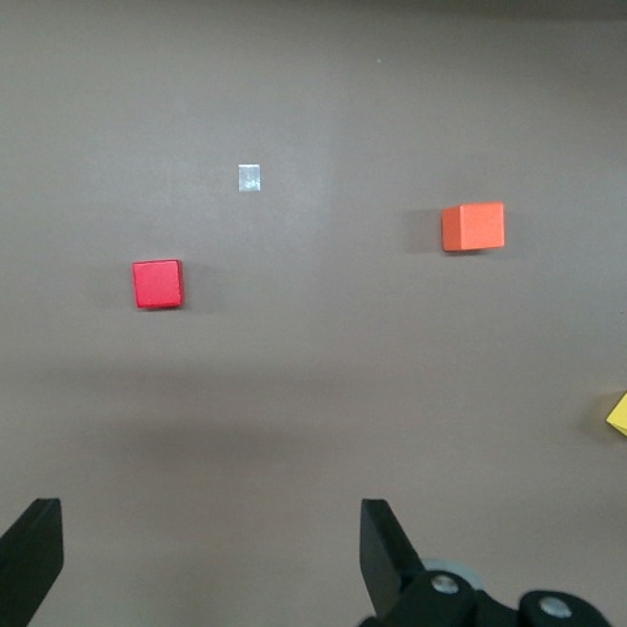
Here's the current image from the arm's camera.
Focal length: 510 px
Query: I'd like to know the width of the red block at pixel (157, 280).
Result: Edge to edge, the red block at pixel (157, 280) spans 5 cm.
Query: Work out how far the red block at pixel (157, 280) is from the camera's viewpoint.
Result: The depth of the red block at pixel (157, 280) is 54 cm.
